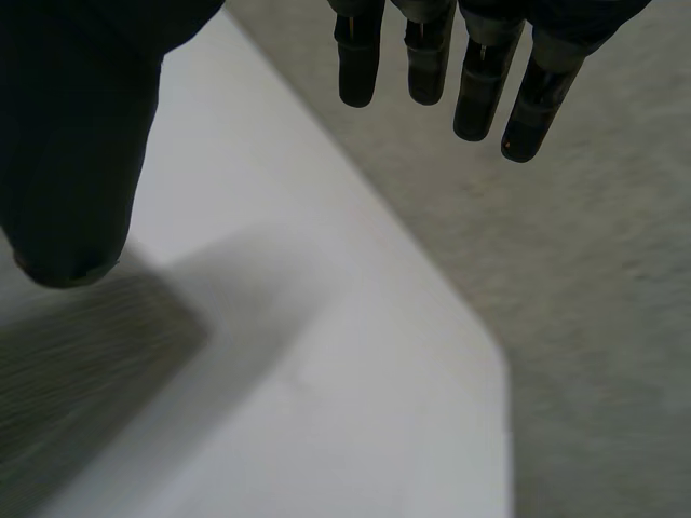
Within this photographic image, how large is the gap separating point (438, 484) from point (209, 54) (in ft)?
1.611

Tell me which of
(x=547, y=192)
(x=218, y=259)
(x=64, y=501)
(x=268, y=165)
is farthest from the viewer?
(x=547, y=192)

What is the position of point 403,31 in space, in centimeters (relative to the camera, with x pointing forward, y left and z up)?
(54.7, -8.0, 29.0)

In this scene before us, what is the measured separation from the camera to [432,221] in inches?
24.27

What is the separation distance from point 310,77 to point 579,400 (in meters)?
0.618

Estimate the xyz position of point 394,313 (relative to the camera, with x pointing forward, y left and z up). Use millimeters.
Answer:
(446, -55, -61)

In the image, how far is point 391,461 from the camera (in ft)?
1.008

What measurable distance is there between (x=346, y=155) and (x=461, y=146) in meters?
0.164

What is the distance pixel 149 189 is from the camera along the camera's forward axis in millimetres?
289

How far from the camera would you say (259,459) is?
0.232 m

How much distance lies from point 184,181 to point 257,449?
19.8 centimetres

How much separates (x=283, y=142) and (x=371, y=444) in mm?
337

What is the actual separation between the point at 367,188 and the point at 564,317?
1.092 ft

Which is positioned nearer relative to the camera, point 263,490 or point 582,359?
point 263,490

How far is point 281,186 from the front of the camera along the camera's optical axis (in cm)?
42.9

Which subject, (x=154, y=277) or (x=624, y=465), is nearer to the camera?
(x=154, y=277)

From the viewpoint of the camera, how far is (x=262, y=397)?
0.843ft

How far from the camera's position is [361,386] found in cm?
33.2

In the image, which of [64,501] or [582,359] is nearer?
[64,501]

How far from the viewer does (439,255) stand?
0.629m

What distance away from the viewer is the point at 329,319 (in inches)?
13.87

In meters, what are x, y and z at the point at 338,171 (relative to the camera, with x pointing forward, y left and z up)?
(0.571, 0.004, 0.113)

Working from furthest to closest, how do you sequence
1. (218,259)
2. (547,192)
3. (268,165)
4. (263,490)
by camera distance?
1. (547,192)
2. (268,165)
3. (218,259)
4. (263,490)
